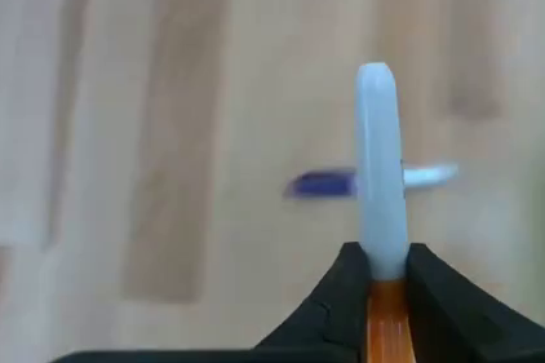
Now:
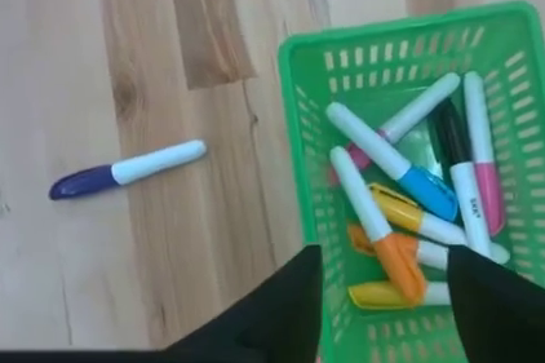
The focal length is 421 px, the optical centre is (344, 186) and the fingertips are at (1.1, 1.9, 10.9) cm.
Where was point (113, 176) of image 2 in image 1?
[349, 187]
